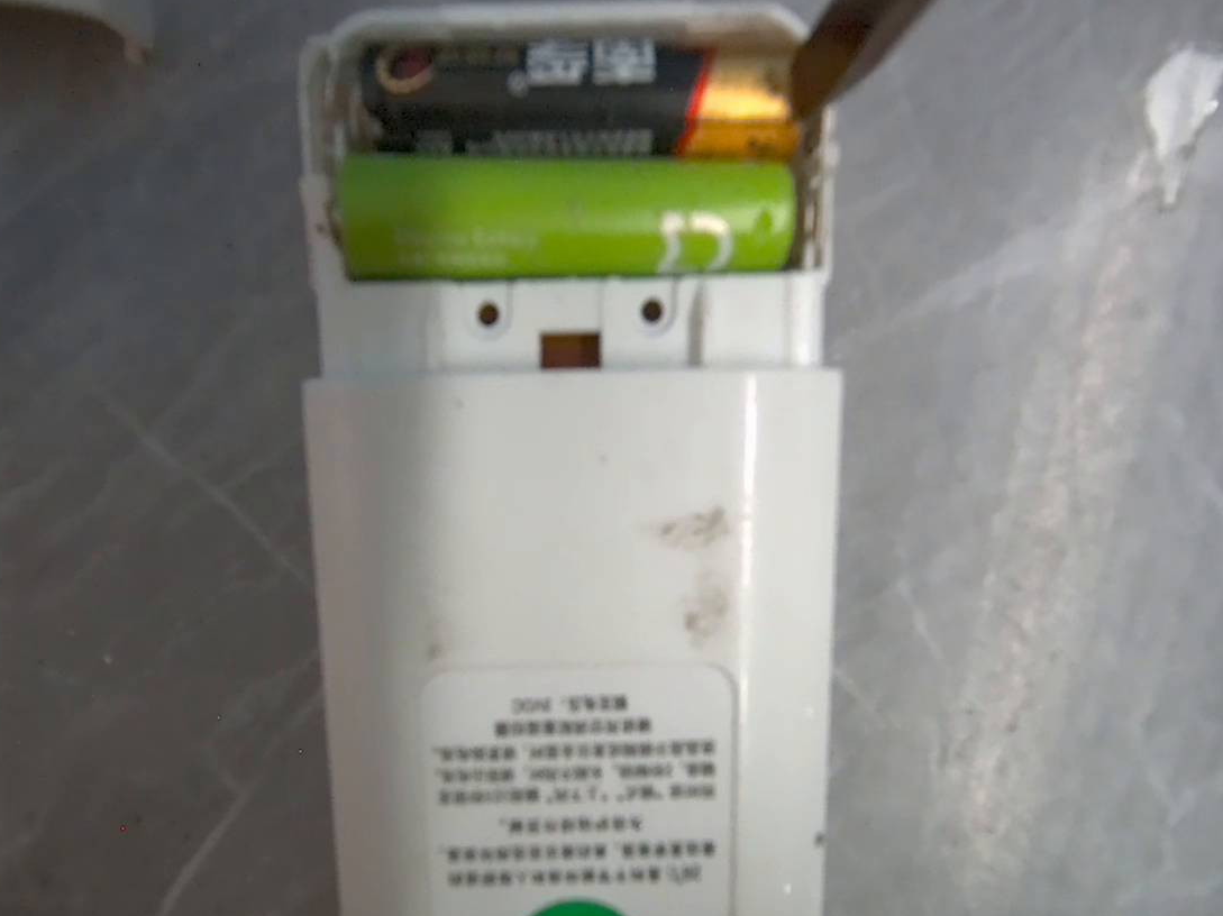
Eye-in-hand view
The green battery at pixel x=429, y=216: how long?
4.3 cm
